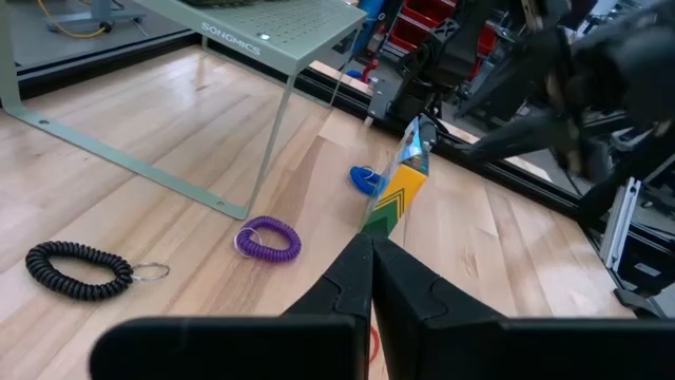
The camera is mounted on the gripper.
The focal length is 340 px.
Input: How broad is the purple coil at pixel (264,252)?
a: 5.4 cm
b: 1.3 cm
c: 0.7 cm
d: 2.7 cm
Output: a
Input: open gripper how much for the black coil at pixel (85,291)?
a: 28.0 cm
b: 6.9 cm
c: 3.4 cm
d: 13.9 cm
Output: c
Input: Can you tell how far the black coil at pixel (85,291) is from the camera?
a: 20.5 cm
b: 11.5 cm
Output: a
